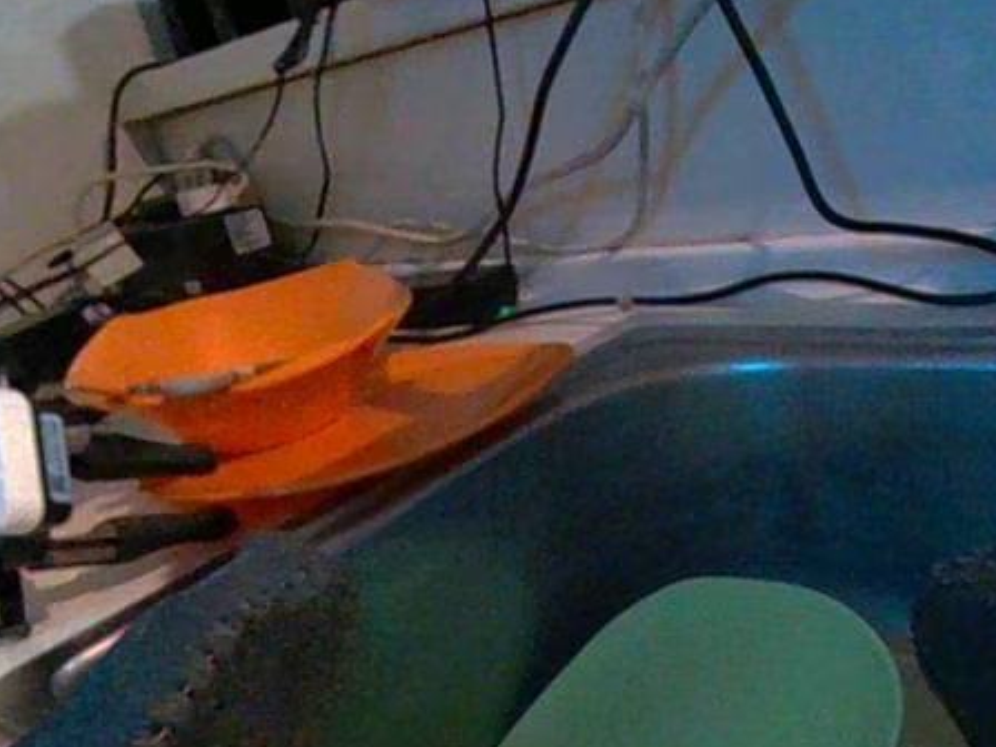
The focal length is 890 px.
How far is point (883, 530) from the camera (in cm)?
49.9
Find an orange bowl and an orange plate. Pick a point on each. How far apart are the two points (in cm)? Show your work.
Orange bowl: at (316, 363), depth ≈ 45.5 cm
Orange plate: at (436, 396), depth ≈ 51.5 cm
Difference in the image plane ≈ 5.3 cm
Depth difference = 51.5 - 45.5 = 6.0 cm
Distance = √(difference in the image plane² + depth difference²) = √(5.3² + 6.0²) = 8.0 cm
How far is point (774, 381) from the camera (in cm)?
50.1
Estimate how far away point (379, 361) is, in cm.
56.2
